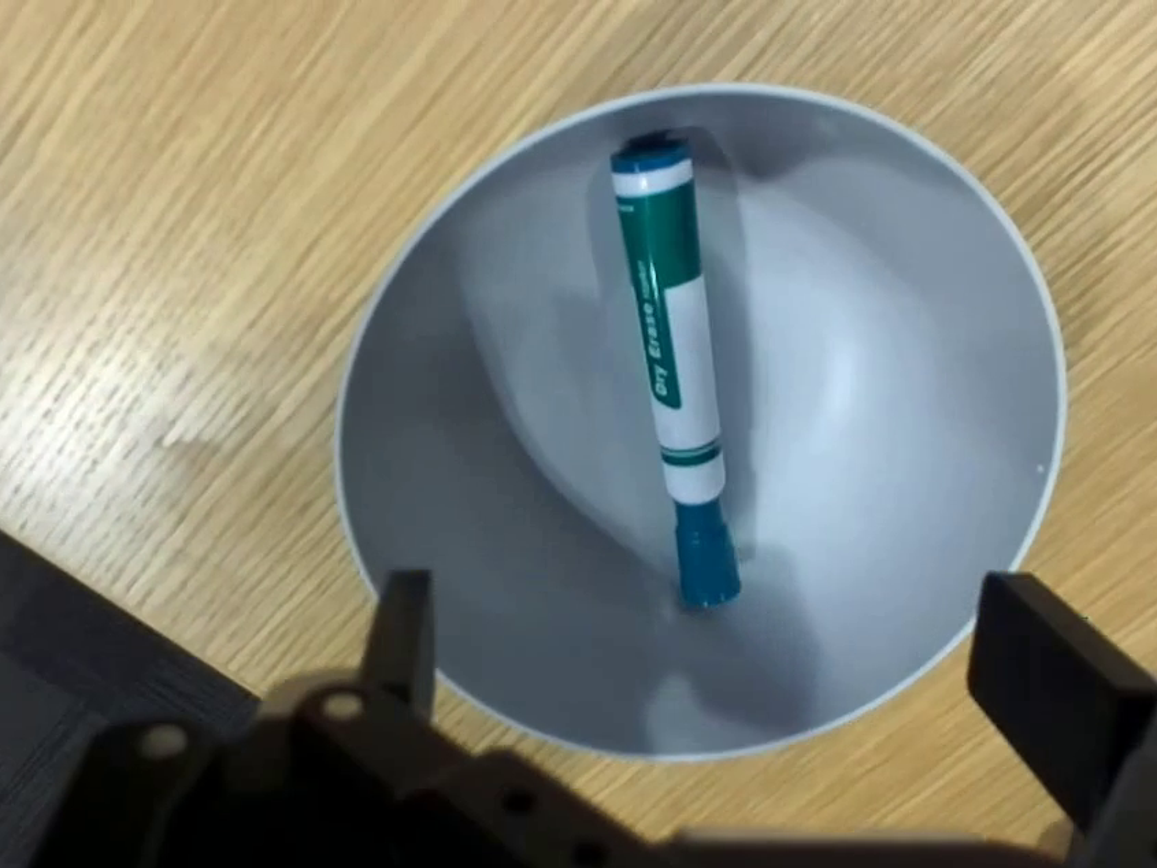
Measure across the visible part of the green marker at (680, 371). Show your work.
Real span: about 1.7 cm
Opposite edges: (648, 376), (714, 366)
Span in pixels = sqrt((714 - 648)^2 + (376 - 366)^2) = 67 px
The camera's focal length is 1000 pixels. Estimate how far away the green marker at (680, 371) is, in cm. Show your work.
Distance from the camera = focal length * real span / span in pixels = 1000 * 1.7 / 67 = 25.4 cm
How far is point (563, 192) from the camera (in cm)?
26.5
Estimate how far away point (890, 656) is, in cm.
27.3
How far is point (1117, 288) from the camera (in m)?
0.29
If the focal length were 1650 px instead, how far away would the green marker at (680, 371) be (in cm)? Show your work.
Distance from the camera = focal length * real span / span in pixels = 1650 * 1.7 / 67 = 41.9 cm
